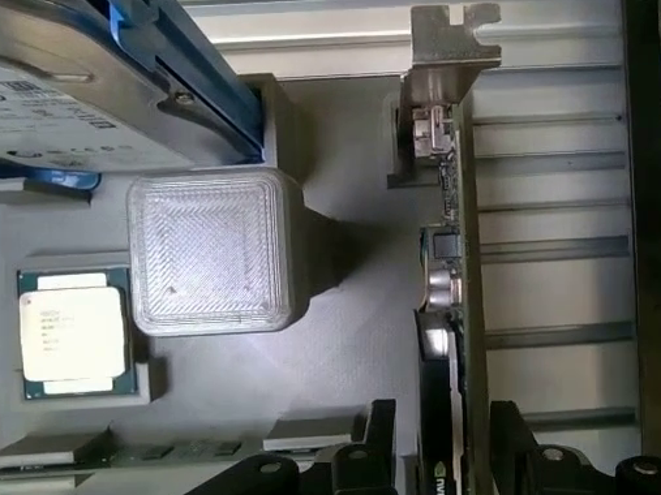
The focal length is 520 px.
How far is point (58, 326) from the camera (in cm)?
20.9
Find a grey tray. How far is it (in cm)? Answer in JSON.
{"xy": [342, 343], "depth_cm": 22.7}
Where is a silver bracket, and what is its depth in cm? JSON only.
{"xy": [449, 50], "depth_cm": 11.0}
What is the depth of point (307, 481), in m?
0.110
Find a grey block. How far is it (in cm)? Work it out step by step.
Position in the image: (211, 254)
Edge pixels: (216, 169), (227, 334)
Size in the image = √((227 − 216)² + (334 − 169)²) = 165 px
Real size ≈ 2.9 cm
Depth = focal length × real size ÷ size in the image = 520 × 2.9 ÷ 165 = 9.1 cm
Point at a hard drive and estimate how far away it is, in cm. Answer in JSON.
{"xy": [71, 82], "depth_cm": 12.0}
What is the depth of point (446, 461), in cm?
15.4
